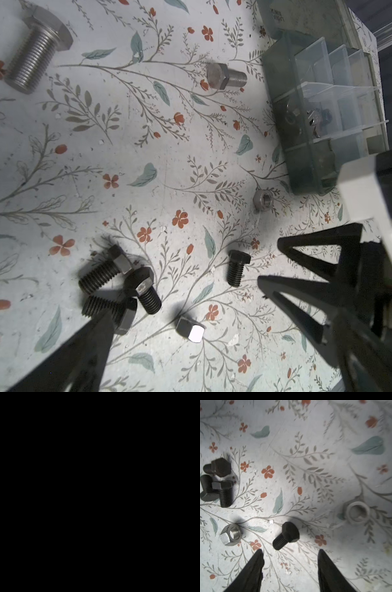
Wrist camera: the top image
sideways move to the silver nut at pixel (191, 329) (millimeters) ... left 24
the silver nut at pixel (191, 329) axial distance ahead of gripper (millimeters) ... 58
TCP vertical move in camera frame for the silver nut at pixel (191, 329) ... down
